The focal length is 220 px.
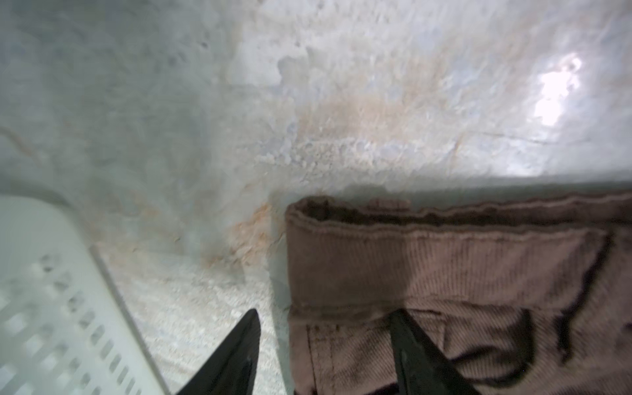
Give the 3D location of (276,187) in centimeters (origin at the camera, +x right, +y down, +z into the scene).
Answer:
(-1.8, -0.3, 8.4)

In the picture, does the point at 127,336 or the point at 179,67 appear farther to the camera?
the point at 127,336

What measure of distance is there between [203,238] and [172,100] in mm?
54

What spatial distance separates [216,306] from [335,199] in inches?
3.55

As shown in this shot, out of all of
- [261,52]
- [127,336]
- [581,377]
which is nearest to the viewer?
[261,52]

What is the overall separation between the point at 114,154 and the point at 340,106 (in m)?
0.091

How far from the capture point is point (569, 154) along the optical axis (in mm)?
65

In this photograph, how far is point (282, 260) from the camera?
9.8cm

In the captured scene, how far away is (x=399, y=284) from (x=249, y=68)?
88 millimetres

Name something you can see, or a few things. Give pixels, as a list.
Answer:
- basket (51, 308)

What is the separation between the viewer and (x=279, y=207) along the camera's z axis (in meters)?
0.087

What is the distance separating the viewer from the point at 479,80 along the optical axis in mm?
61

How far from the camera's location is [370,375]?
0.104 m

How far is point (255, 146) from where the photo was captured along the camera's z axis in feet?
0.256

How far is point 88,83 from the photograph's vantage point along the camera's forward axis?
0.077 meters

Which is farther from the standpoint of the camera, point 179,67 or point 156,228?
point 156,228

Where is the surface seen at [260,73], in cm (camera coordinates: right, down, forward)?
(-2.0, -3.5, 6.8)

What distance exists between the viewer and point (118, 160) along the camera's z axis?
0.292ft
